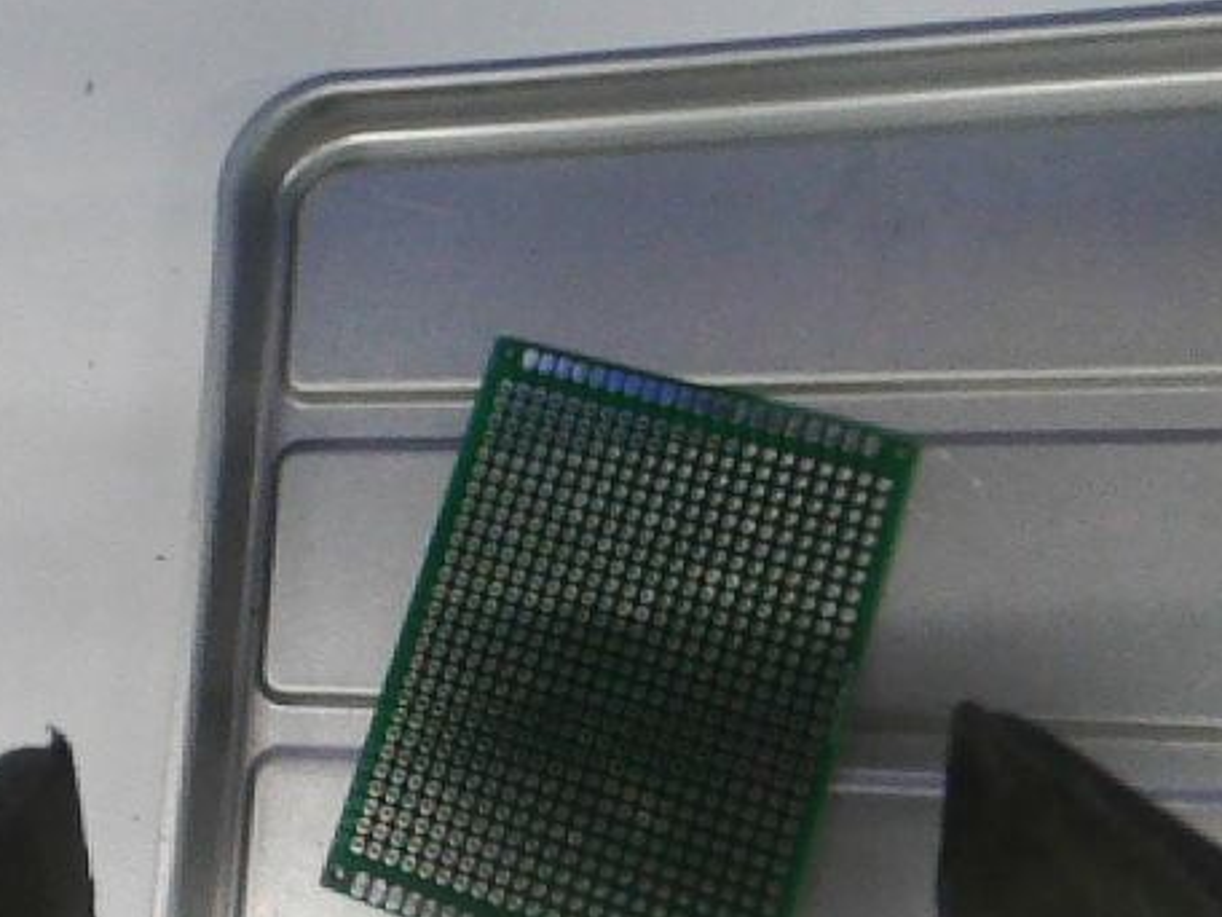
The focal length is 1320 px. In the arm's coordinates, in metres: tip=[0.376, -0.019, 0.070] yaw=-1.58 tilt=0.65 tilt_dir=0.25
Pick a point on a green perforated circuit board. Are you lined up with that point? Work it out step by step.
Green perforated circuit board: pixel (625, 685)
Going straight down, the gripper lands at: (611, 827)
Offset right in the picture ≈ 0.003 m
Offset up in the picture ≈ 0.018 m
Picture right, in the arm's axes = (cos(yaw), sin(yaw)) = (cos(-1.58), sin(-1.58)) = (-0.009, -1.000)
Picture up, in the arm's axes = (-sin(yaw), cos(yaw)) = (1.000, -0.009)
Move = offset right × picture right + offset up × picture up = 0.003 × (-0.009, -1.000) + 0.018 × (1.000, -0.009) = (0.018, -0.003) m
New position = tip + move = (0.376, -0.019) + (0.018, -0.003) = (0.394, -0.022) m
Distance to move = √(0.018² + (-0.003)²) = 0.018 m
Lined up (within 0.02 m)? 0.018 < 0.02, so yes
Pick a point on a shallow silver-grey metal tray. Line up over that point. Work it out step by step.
Shallow silver-grey metal tray: pixel (242, 660)
Going straight down, the gripper lands at: (611, 827)
Offset right in the picture ≈ -0.052 m
Offset up in the picture ≈ 0.025 m
Picture right, in the arm's axes = (cos(yaw), sin(yaw)) = (cos(-1.58), sin(-1.58)) = (-0.009, -1.000)
Picture up, in the arm's axes = (-sin(yaw), cos(yaw)) = (1.000, -0.009)
Move = offset right × picture right + offset up × picture up = -0.052 × (-0.009, -1.000) + 0.025 × (1.000, -0.009) = (0.025, 0.052) m
New position = tip + move = (0.376, -0.019) + (0.025, 0.052) = (0.401, 0.033) m
Distance to move = √(0.025² + 0.052²) = 0.058 m
Lined up before the move (within 0.02 m)? 0.058 ≥ 0.02, so no
